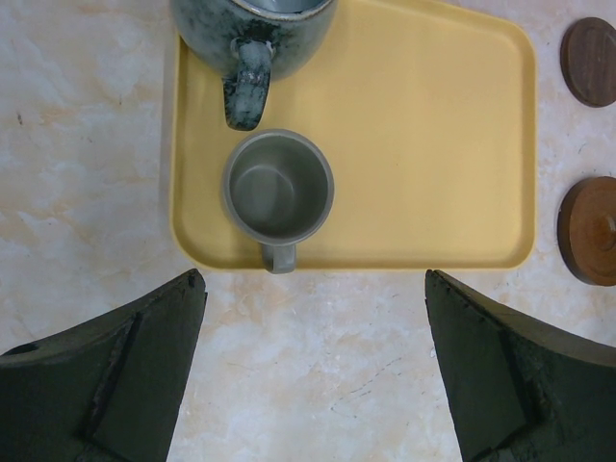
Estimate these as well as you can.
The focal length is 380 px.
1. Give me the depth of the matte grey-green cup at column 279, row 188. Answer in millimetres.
264 mm
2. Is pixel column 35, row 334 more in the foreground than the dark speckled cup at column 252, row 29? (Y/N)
N
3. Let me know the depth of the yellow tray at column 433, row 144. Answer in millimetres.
314 mm
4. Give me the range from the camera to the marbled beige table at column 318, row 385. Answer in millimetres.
278 mm
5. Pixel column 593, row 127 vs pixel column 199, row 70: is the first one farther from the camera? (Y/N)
Y
